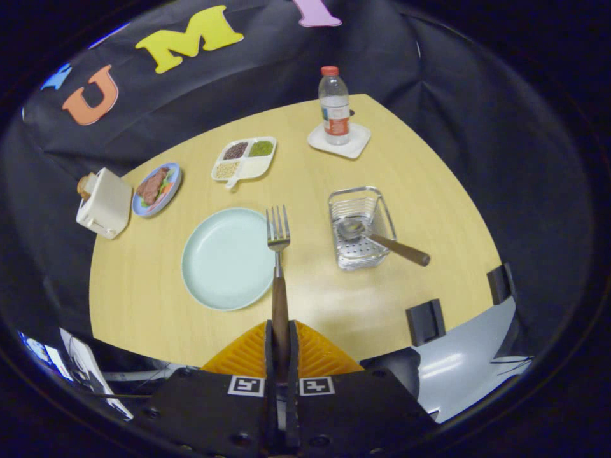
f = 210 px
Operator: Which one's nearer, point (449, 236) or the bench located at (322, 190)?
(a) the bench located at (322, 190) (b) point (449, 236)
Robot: b
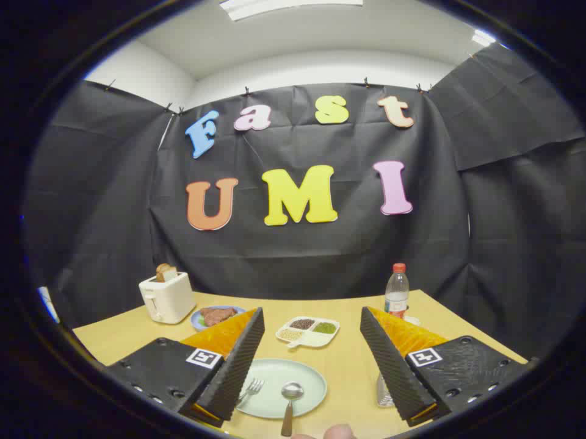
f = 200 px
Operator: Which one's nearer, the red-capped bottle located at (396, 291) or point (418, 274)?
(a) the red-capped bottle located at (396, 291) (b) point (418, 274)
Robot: a
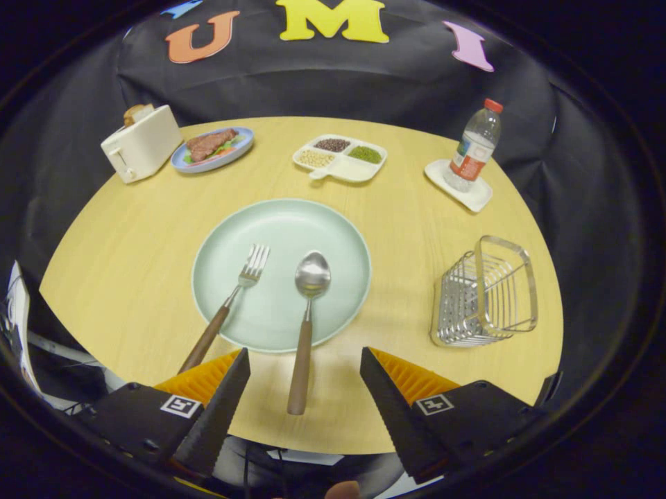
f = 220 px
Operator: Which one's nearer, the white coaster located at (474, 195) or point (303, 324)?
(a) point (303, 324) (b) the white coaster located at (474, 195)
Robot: a
